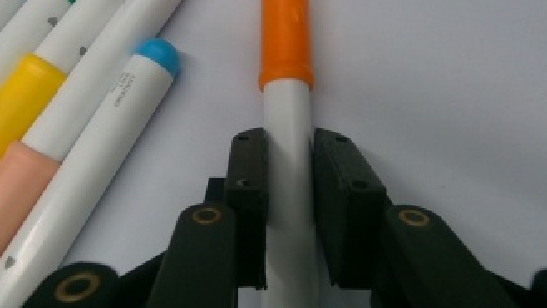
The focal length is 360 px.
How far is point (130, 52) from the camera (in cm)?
12.1
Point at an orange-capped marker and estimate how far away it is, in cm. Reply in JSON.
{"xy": [290, 297], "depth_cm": 8.0}
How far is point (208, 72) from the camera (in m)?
0.13
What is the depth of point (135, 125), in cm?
11.3
